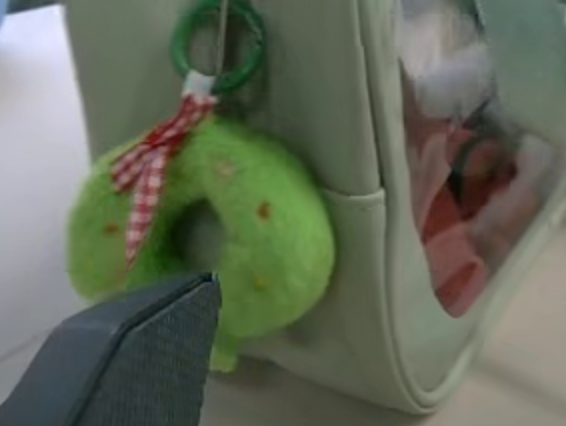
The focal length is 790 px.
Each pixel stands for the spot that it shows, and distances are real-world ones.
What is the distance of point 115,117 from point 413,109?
7.3cm

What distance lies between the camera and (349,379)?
214 mm

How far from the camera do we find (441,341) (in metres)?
0.218

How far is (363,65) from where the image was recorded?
0.167 metres

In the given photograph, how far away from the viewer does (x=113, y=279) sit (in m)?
0.193

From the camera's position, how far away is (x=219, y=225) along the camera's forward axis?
190mm

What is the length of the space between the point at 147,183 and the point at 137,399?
0.351 ft

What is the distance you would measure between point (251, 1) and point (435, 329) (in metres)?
0.100

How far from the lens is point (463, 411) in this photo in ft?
0.725

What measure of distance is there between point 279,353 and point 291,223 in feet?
0.200

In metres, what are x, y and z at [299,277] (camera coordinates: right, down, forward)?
(0.004, 0.015, 0.177)

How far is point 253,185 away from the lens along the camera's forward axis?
17.6cm

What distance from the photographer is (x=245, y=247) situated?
0.177 metres

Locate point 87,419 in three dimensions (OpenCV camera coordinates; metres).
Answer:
(-0.016, 0.017, 0.068)

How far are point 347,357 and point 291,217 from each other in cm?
5.1

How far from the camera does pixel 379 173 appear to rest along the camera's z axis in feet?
0.593

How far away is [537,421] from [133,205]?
12.5 cm

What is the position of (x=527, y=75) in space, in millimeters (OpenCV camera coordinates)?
(55, -31, 174)
